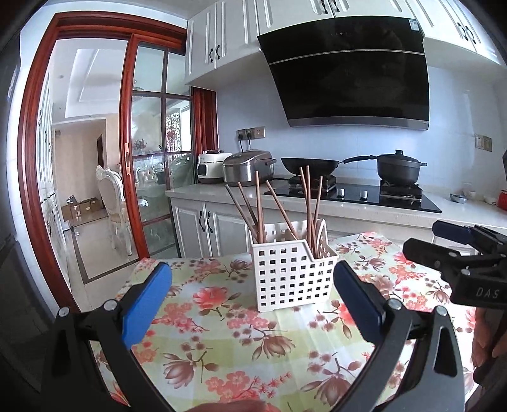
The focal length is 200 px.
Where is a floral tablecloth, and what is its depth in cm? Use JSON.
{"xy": [240, 342], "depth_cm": 26.3}
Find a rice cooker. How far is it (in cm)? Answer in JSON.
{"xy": [247, 167], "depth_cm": 114.5}
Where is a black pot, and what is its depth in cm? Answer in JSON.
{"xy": [401, 167], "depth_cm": 64.6}
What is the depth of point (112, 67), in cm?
206.3
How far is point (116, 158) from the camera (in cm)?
397.1
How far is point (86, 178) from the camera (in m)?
4.04
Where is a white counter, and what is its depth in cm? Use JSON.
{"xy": [348, 209], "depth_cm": 63.4}
